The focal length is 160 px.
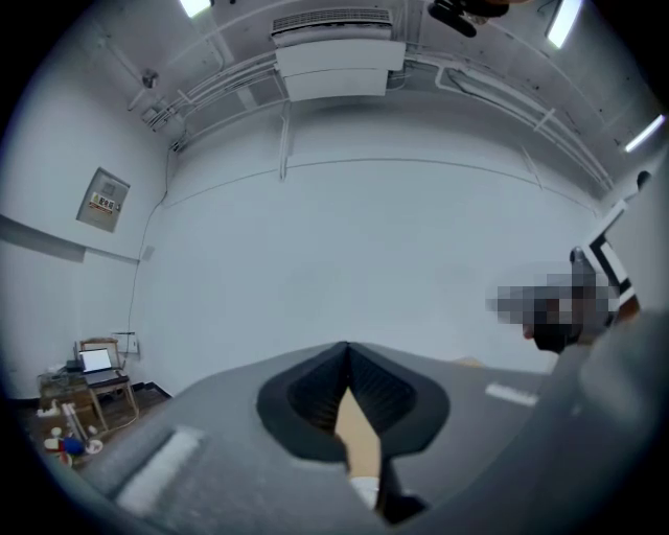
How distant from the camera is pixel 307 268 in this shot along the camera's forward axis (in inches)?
34.34

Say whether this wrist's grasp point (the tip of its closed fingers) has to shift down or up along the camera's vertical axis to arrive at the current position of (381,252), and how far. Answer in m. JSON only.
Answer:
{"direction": "up", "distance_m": 0.130}

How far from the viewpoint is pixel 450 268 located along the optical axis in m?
0.807

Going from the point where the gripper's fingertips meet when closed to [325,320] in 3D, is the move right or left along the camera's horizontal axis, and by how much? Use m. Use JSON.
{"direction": "left", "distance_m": 0.080}

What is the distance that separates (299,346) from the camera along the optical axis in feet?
2.613

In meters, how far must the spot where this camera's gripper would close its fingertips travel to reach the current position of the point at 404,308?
0.780

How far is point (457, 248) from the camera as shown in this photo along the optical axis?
0.823 meters

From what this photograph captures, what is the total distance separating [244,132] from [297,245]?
1.437 meters

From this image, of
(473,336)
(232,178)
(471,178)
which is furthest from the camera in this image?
(232,178)

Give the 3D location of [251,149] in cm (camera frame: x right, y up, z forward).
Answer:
(-76.9, 102.0, 109.1)

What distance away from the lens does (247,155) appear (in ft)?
3.557

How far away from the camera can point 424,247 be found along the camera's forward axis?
2.759ft

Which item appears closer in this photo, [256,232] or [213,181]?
[256,232]

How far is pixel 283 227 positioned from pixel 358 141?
88.5 cm

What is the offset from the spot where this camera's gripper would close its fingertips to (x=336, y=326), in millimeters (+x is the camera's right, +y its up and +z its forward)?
(-25, -267, 693)

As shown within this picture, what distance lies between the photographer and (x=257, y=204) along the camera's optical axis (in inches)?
38.57

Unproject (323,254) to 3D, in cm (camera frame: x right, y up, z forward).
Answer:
(-8.8, 6.6, 87.9)

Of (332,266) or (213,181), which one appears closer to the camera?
(332,266)

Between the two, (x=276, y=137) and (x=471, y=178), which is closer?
(x=471, y=178)

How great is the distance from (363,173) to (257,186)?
2.491ft

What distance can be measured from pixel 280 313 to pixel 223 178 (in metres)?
1.239

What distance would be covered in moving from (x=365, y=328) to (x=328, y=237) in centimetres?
54.1

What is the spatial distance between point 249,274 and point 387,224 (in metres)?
0.885

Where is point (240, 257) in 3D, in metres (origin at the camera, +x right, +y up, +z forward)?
(-0.632, 0.055, 0.919)

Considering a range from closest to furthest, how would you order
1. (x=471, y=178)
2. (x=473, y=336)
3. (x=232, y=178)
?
(x=473, y=336) → (x=471, y=178) → (x=232, y=178)

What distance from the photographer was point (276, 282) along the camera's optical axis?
871 mm

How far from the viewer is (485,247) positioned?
0.807m
